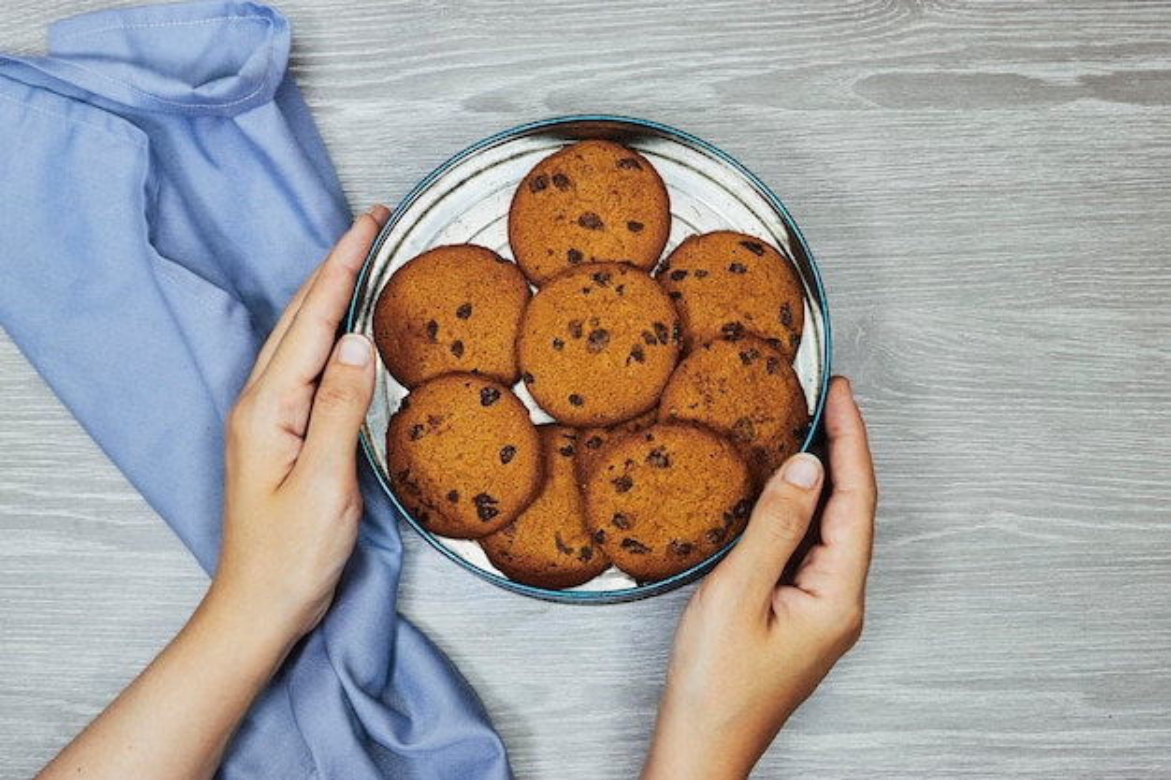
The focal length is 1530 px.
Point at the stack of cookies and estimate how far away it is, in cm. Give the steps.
Position in the image: (595, 376)
Opposite edges: (401, 500), (782, 257)
Span in the image = √((782 − 401)² + (500 − 257)²) = 452 px
True span ≈ 18.3 cm
Depth = focal length × true span / span in the image = 1530 × 18.3 / 452 = 61.9 cm
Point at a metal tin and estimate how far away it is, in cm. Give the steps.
Position in the image: (485, 223)
Opposite edges: (361, 433), (743, 167)
Span in the image = √((743 − 361)² + (433 − 167)²) = 465 px
True span ≈ 19.8 cm
Depth = focal length × true span / span in the image = 1530 × 19.8 / 465 = 65.1 cm
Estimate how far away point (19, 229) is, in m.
0.69
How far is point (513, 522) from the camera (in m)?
0.62
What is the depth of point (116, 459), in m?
0.69
